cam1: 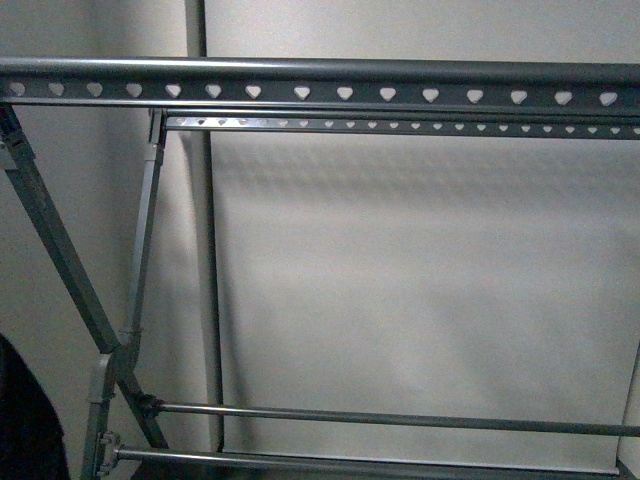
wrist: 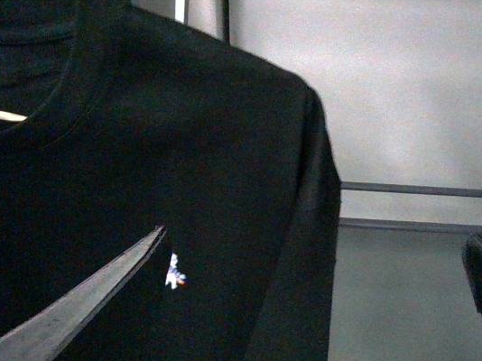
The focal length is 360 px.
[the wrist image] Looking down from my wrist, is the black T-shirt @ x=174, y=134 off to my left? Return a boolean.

true

